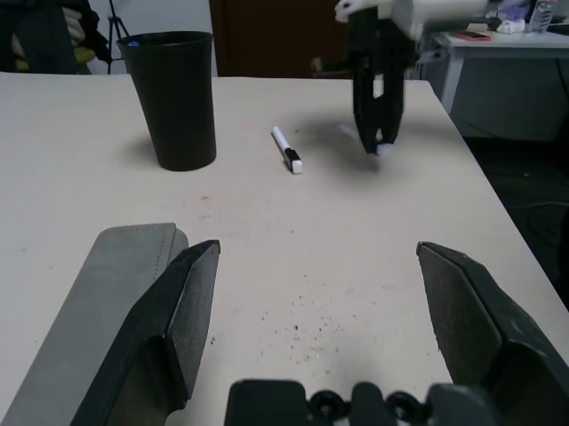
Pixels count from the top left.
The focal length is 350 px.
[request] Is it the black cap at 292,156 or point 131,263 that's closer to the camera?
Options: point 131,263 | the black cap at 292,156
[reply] point 131,263
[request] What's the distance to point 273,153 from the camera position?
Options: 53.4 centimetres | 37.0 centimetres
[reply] 37.0 centimetres
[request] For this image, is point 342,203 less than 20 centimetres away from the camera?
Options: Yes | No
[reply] No
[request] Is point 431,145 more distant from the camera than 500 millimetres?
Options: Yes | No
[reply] No
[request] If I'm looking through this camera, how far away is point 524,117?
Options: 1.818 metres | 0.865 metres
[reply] 1.818 metres
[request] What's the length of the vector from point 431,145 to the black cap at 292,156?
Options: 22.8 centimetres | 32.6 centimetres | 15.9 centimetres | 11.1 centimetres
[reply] 15.9 centimetres
